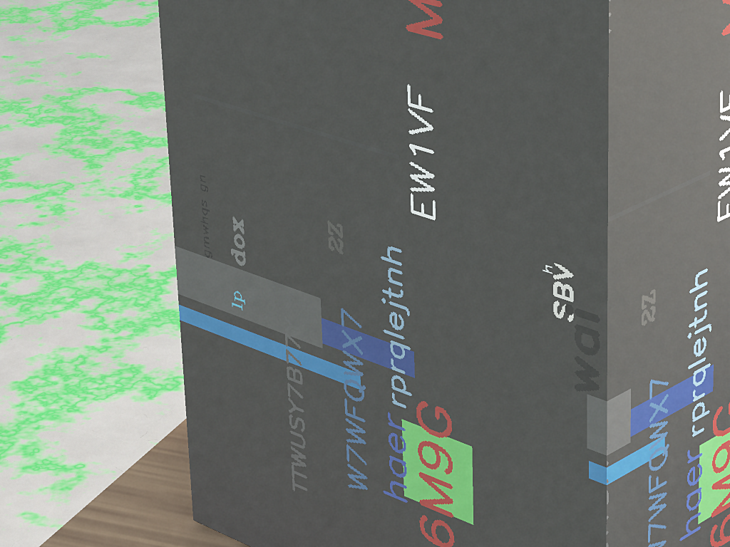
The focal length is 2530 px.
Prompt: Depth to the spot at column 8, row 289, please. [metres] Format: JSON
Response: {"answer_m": 2.541}

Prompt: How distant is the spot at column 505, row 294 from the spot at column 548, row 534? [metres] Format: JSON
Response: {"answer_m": 0.069}

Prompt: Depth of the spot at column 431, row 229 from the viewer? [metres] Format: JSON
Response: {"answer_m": 0.686}

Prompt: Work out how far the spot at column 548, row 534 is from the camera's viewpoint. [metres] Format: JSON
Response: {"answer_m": 0.691}

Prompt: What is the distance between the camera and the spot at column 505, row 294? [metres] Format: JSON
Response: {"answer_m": 0.674}

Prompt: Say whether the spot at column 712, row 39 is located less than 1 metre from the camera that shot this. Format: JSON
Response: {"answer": true}

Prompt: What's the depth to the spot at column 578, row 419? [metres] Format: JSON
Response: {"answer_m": 0.669}

